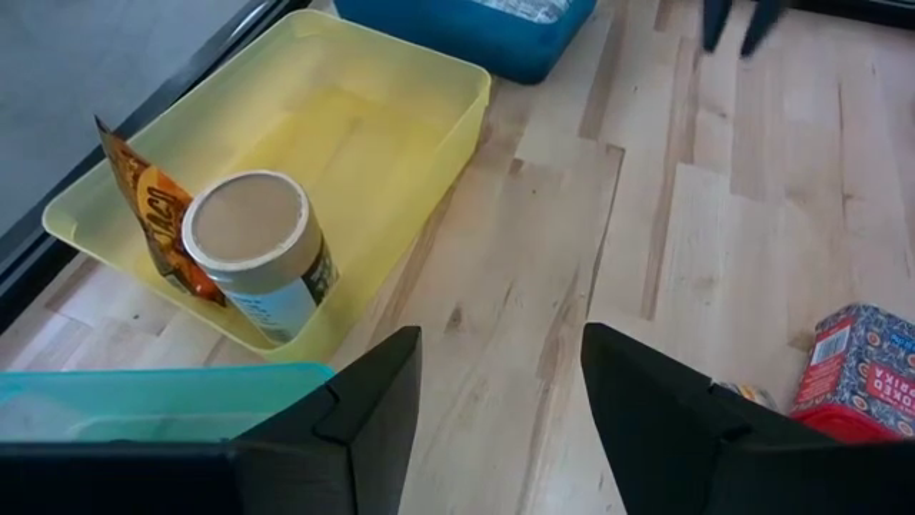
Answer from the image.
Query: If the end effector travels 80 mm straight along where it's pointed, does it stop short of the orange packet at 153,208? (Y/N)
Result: Y
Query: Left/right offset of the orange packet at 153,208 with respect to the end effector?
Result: left 181 mm
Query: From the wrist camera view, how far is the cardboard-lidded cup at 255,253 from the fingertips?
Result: approx. 144 mm
